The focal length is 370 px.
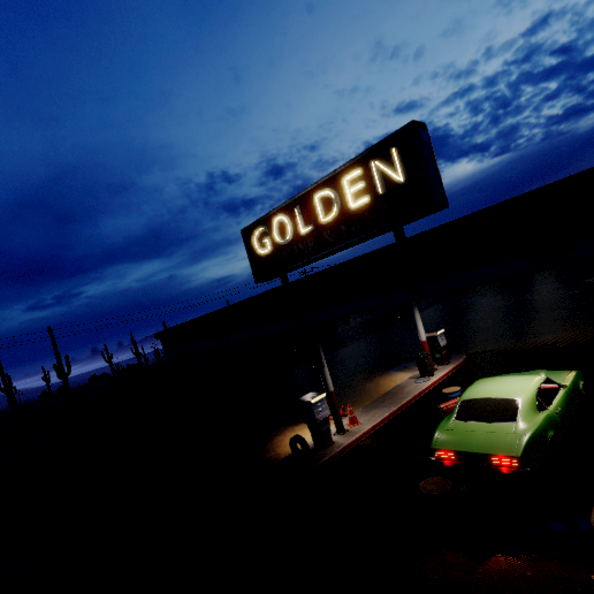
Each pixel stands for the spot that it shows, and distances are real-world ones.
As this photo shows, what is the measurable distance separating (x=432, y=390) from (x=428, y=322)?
53.5ft

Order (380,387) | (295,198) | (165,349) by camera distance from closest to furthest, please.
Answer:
(295,198)
(165,349)
(380,387)

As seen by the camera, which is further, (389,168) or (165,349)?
(165,349)

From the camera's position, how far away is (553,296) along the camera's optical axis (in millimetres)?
25876

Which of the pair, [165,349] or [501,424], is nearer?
[501,424]

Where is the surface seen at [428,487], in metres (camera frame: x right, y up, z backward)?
(2.75, -3.97, -7.54)

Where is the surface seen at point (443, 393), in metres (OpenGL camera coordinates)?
(5.27, -3.46, -13.19)

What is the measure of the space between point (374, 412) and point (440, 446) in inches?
208

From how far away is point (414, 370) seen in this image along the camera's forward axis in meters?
17.6

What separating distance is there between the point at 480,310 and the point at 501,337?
10.1m

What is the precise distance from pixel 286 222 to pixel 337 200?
1652mm

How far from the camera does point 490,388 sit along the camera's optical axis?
26.6ft

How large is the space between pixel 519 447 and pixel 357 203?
5.35 m

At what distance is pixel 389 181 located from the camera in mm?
7016

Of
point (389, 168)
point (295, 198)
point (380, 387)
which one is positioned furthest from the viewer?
point (380, 387)

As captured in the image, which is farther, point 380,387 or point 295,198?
point 380,387

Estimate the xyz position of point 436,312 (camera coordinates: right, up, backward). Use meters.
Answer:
(12.77, -1.44, -33.92)

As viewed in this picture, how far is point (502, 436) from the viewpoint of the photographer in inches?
266

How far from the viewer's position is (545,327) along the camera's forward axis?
1872cm

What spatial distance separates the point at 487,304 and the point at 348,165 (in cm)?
2706

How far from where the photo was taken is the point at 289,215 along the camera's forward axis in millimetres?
8974

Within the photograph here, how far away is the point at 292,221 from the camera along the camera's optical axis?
8929mm

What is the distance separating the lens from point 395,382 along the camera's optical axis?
641 inches
